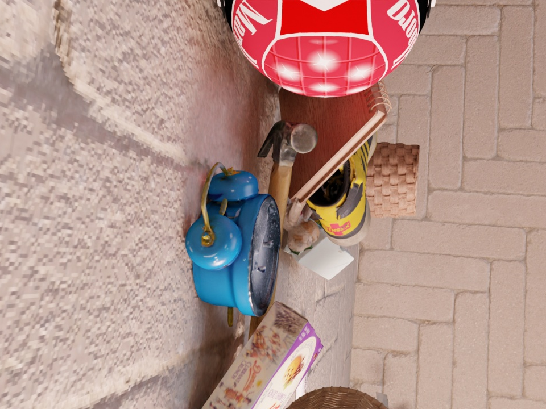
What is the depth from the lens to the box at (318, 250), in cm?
90.0
